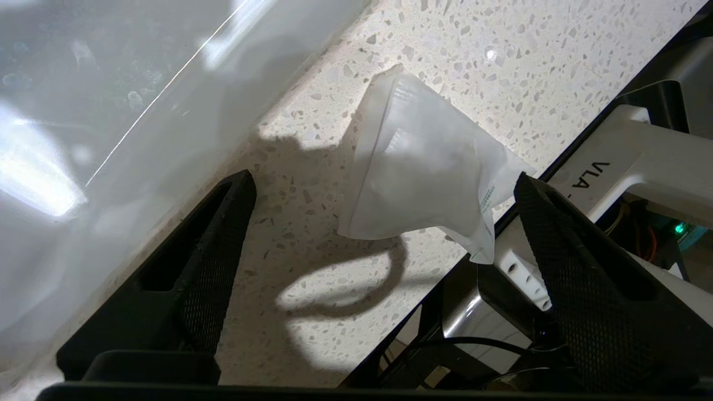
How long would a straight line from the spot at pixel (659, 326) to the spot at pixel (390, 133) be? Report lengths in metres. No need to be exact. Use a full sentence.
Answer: The real-world distance between the spot at pixel (659, 326) and the spot at pixel (390, 133) is approximately 0.10 m.
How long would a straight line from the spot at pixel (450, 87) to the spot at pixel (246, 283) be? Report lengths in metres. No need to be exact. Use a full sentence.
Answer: The real-world distance between the spot at pixel (450, 87) and the spot at pixel (246, 283) is approximately 0.12 m.
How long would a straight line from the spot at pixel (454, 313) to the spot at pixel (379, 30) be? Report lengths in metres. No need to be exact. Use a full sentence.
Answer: The real-world distance between the spot at pixel (454, 313) and the spot at pixel (379, 30) is approximately 0.26 m.
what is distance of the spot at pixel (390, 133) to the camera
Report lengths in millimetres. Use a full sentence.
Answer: The distance between the lens and the spot at pixel (390, 133) is 138 mm.
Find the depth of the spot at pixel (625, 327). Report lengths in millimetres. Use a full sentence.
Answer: The spot at pixel (625, 327) has a depth from the camera of 72 mm.
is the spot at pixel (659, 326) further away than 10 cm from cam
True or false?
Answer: false
